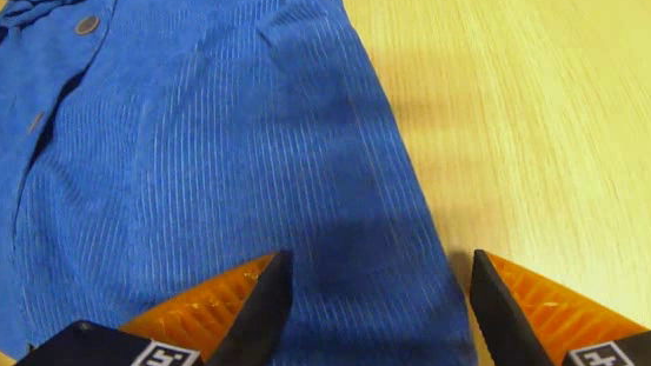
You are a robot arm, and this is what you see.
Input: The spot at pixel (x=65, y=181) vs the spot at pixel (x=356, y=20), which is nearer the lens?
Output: spot at pixel (x=65, y=181)
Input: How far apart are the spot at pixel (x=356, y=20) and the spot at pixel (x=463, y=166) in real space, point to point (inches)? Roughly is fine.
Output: 5
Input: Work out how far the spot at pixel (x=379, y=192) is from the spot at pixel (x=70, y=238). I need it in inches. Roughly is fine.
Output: 6
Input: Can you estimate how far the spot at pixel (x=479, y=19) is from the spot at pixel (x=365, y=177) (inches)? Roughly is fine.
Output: 5
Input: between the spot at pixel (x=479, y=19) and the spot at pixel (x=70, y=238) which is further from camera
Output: spot at pixel (x=479, y=19)
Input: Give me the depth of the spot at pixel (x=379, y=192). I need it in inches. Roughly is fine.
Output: 6
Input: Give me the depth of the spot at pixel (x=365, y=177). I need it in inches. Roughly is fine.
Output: 6
